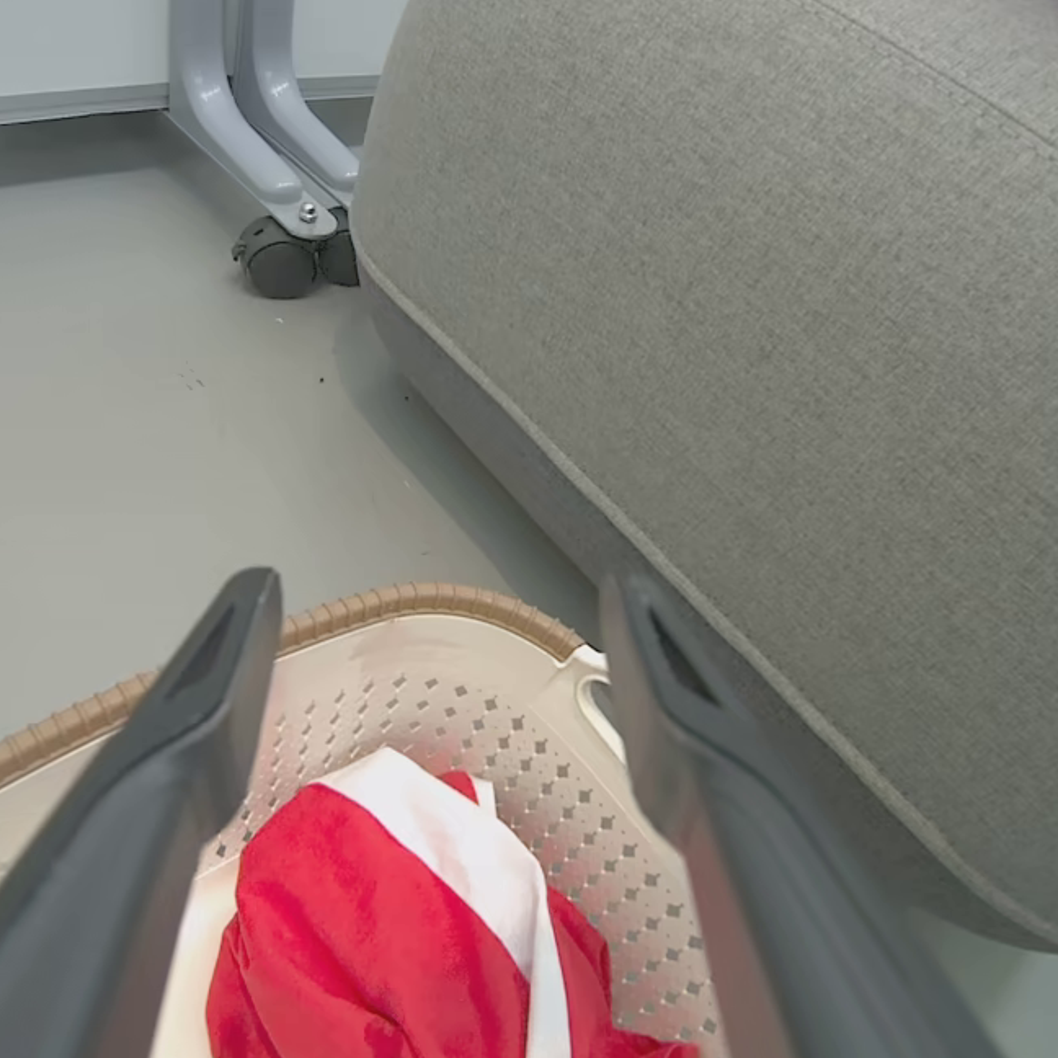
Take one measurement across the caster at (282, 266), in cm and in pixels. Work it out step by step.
Real size ≈ 6.3 cm
Opposite edges: (239, 239), (311, 284)
Apparent size = √((311 − 239)² + (284 − 239)²) = 85 px
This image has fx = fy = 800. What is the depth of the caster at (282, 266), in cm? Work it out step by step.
Distance = focal length × real size / apparent size = 800 × 6.3 / 85 = 59.3 cm
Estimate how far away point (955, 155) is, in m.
0.260
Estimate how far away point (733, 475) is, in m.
0.339
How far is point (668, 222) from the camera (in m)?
0.325
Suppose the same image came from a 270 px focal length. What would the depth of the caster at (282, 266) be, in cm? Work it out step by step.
Distance = focal length × real size / apparent size = 270 × 6.3 / 85 = 20.0 cm
